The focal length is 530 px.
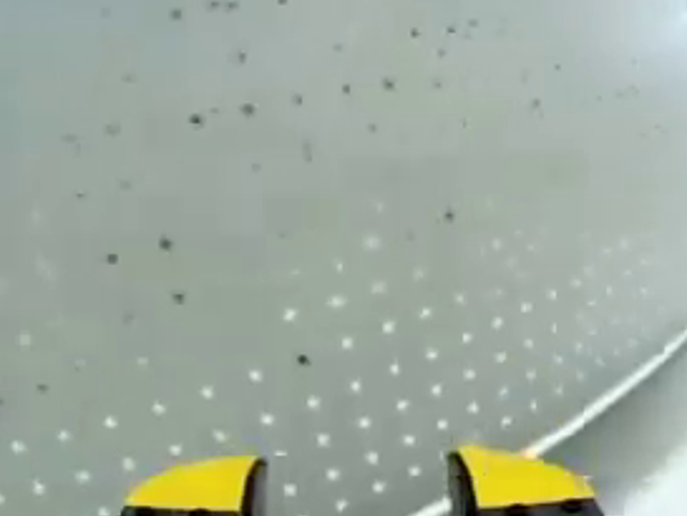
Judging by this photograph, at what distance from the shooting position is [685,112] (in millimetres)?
399

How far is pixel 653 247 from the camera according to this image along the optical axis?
39.7 centimetres

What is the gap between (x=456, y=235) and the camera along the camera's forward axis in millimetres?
303

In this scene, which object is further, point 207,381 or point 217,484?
point 207,381

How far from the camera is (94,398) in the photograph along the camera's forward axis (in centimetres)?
23.1

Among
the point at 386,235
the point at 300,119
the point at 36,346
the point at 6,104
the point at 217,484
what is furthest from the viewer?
the point at 386,235

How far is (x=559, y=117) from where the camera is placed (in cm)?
32.6

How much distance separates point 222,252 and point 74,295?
73 millimetres

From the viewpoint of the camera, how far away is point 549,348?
1.168 ft

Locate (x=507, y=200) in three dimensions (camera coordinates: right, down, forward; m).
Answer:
(0.100, -0.034, 0.316)

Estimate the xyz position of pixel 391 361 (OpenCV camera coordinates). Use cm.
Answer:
(2.7, 5.8, 29.8)

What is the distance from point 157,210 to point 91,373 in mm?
84

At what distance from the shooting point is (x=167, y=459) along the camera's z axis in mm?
252

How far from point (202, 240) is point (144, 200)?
0.108 feet

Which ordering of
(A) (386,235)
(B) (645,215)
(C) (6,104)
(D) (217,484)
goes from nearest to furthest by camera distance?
(D) (217,484)
(C) (6,104)
(A) (386,235)
(B) (645,215)

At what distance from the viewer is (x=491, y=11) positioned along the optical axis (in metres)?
0.290

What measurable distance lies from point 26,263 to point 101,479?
116 millimetres

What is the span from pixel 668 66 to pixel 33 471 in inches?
21.11

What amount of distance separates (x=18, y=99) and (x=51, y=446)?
6.47 inches

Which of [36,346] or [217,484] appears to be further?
[36,346]

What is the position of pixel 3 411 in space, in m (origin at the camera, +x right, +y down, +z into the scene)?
(-0.162, 0.078, 0.212)

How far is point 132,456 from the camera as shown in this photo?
243 millimetres

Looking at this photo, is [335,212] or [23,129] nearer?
[23,129]
